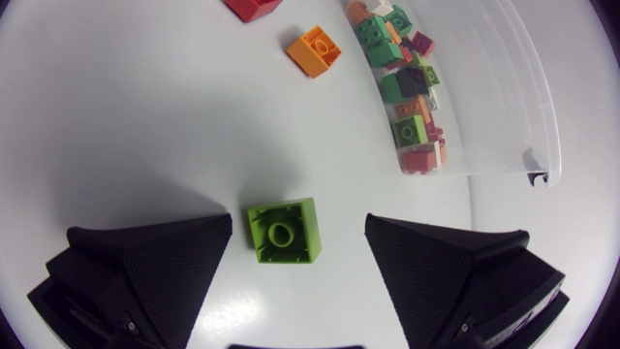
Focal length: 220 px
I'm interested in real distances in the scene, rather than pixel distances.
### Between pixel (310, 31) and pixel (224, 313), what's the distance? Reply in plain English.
The distance from pixel (310, 31) to pixel (224, 313) is 20 cm.

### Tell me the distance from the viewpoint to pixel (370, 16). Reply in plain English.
The image puts pixel (370, 16) at a depth of 20 cm.

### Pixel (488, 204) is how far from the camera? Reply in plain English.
The range from the camera to pixel (488, 204) is 45 cm.

